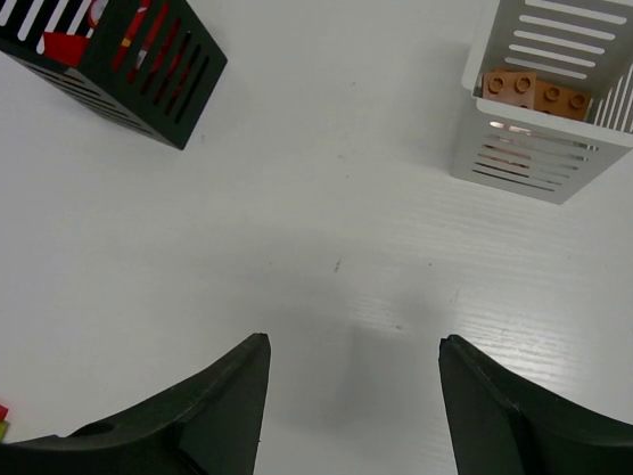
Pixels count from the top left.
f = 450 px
### In the camera view, is neither 'the gripper is left of the orange-brown brick @ [511, 88]' nor 'the orange-brown brick @ [511, 88] is right of the gripper' false?
Yes.

### If someone blew on the orange-brown brick @ [511, 88] from the side facing the middle of the photo, which way would it drift in the image, right or left?
Right.

